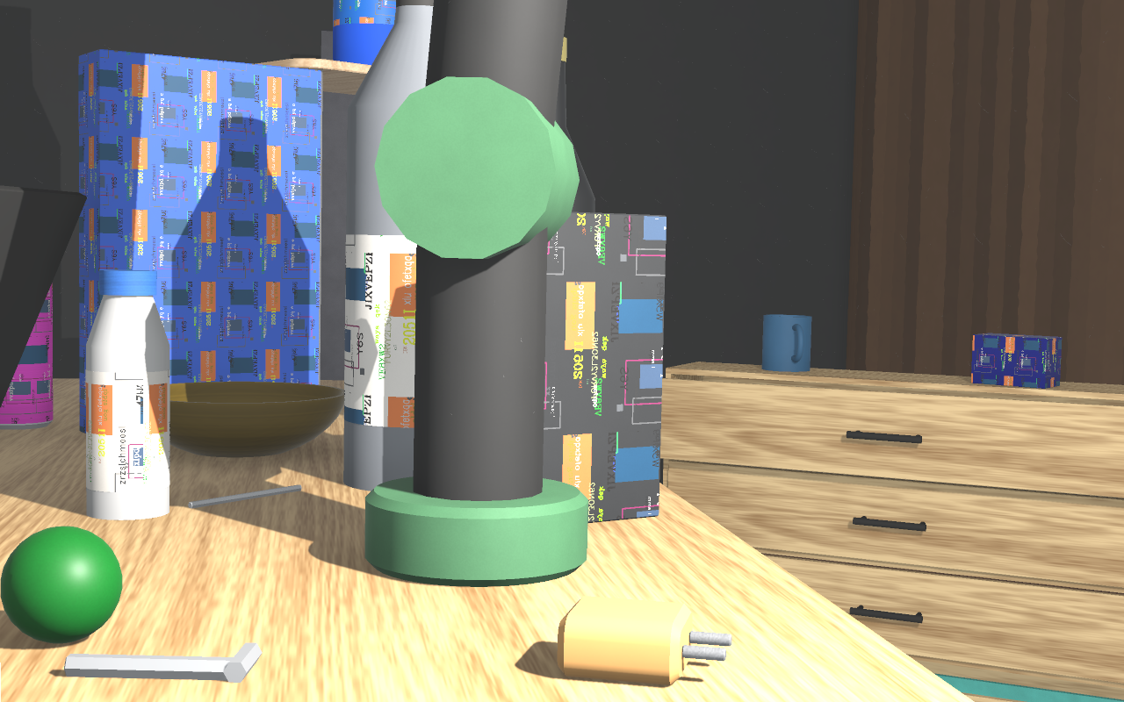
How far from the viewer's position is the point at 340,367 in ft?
11.296

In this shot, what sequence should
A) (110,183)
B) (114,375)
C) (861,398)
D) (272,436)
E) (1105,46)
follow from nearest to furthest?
(114,375), (272,436), (110,183), (861,398), (1105,46)

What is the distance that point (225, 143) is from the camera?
111.2 cm

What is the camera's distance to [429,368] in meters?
0.653

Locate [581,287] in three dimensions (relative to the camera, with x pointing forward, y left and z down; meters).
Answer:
(0.772, -0.011, -0.034)

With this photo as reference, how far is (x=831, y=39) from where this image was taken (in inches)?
179.82

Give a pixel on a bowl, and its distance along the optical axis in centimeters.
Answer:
[249, 419], 95.9 centimeters

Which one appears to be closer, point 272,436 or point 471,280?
point 471,280

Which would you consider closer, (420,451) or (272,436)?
(420,451)

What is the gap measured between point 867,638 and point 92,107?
749mm

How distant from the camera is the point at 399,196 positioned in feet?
2.068

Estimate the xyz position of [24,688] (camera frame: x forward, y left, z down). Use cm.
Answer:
(47.8, 17.8, 11.2)

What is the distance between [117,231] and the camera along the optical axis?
106.8 cm

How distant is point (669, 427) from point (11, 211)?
57.85 inches

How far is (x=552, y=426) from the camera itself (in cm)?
76.8

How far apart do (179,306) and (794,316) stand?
1496mm

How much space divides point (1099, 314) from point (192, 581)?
3.295 meters

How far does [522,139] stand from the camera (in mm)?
622
